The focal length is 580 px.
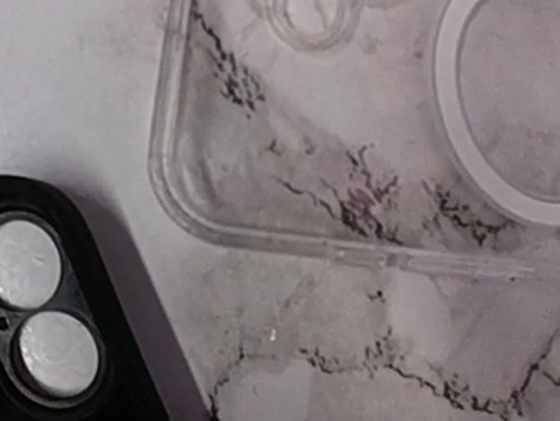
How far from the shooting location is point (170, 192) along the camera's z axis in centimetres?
10.1

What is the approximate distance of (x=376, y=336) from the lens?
10.5 cm

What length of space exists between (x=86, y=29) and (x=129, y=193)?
32mm

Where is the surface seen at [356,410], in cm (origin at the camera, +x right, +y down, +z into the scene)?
(1.5, 3.7, 10.5)

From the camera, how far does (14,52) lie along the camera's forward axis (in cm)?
9.8

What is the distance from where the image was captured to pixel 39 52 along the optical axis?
9.8 cm

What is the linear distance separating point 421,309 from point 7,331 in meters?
0.08

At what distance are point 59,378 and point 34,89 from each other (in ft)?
0.18

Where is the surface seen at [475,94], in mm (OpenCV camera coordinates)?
(38, -22, 108)

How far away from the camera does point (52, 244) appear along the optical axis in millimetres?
98

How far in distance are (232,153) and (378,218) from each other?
0.095 feet

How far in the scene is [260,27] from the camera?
0.337 ft

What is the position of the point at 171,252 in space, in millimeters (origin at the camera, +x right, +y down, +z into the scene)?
(-19, 7, 101)

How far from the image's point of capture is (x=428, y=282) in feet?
0.35

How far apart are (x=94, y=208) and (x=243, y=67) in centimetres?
3.7

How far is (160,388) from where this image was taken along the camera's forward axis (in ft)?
0.33

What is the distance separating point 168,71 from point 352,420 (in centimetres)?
7.3

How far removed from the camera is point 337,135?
104 mm
